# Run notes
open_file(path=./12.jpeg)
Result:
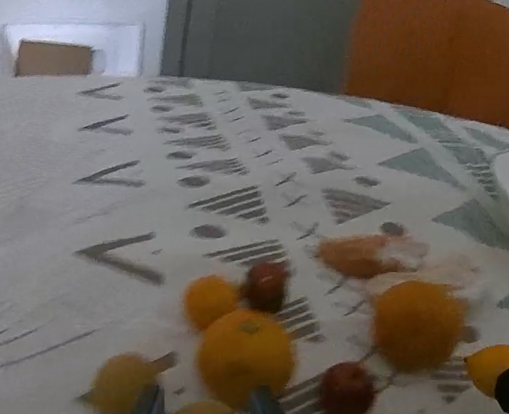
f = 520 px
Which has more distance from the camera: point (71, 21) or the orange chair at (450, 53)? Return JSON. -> {"result": "point (71, 21)"}
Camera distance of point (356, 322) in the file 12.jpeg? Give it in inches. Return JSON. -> {"result_in": 10.2}
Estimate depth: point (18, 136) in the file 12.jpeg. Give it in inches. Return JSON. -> {"result_in": 14.5}
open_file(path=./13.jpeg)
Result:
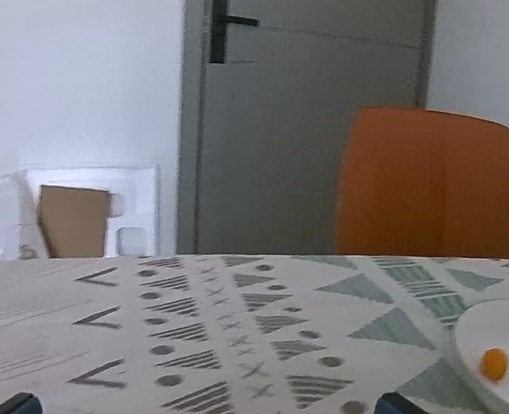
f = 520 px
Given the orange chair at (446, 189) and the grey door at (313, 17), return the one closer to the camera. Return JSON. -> {"result": "orange chair"}
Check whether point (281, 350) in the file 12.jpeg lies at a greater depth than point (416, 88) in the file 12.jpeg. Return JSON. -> {"result": false}
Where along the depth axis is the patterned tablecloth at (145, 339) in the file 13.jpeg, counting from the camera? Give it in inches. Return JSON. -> {"result_in": 16.4}
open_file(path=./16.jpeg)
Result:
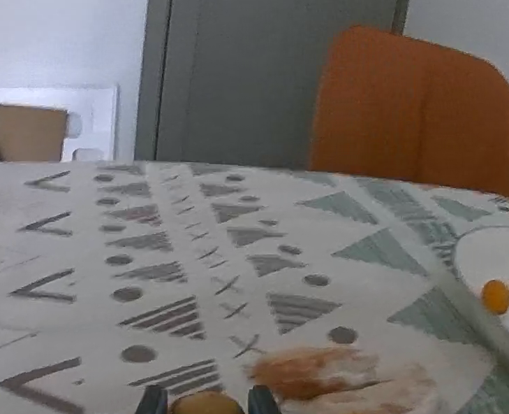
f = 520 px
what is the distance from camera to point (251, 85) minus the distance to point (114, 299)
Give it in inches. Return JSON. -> {"result_in": 57.0}
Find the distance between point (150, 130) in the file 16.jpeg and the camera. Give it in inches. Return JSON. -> {"result_in": 67.9}
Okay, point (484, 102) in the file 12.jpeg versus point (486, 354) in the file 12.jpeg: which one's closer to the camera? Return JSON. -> {"result": "point (486, 354) in the file 12.jpeg"}
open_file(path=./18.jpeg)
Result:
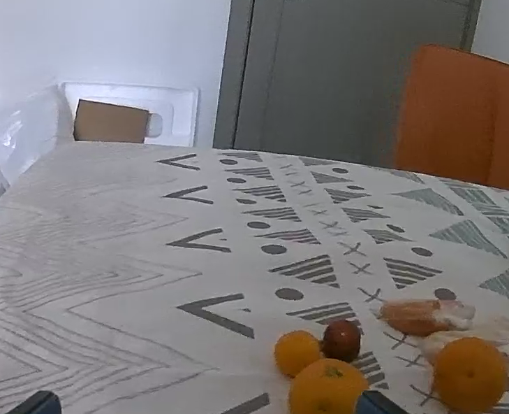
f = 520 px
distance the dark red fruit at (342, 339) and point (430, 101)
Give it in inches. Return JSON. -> {"result_in": 25.8}
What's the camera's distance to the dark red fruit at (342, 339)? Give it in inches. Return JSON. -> {"result_in": 11.0}
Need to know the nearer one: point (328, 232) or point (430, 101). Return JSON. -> {"result": "point (328, 232)"}
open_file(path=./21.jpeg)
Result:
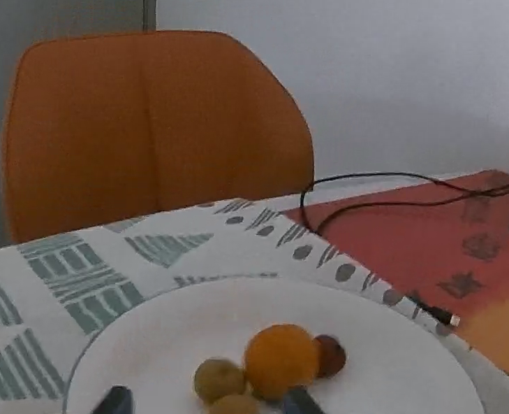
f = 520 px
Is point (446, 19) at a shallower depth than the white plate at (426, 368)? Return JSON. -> {"result": false}
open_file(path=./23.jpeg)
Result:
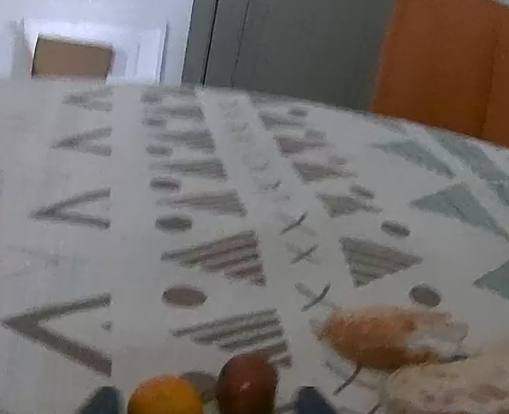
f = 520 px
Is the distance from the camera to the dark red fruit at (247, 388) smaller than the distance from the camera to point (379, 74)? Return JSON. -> {"result": true}
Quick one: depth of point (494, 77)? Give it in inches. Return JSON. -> {"result_in": 31.1}
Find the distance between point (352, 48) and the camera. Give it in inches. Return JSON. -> {"result_in": 66.5}
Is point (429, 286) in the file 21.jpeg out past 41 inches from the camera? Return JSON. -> {"result": false}
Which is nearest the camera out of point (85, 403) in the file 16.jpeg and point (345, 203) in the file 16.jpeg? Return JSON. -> {"result": "point (85, 403) in the file 16.jpeg"}
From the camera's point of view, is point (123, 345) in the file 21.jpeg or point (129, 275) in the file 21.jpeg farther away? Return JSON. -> {"result": "point (129, 275) in the file 21.jpeg"}
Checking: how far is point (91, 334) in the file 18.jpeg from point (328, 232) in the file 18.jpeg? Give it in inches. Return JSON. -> {"result_in": 8.8}
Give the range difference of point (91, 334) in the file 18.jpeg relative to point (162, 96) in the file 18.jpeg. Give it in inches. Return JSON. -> {"result_in": -57.4}
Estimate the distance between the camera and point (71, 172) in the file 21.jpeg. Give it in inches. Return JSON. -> {"result_in": 25.3}
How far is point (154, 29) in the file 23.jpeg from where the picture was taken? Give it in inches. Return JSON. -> {"result_in": 61.2}
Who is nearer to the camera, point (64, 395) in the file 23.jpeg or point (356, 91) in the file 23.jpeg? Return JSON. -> {"result": "point (64, 395) in the file 23.jpeg"}
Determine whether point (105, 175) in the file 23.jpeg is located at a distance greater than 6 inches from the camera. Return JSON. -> {"result": true}
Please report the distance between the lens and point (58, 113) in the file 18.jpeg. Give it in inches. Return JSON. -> {"result_in": 61.6}
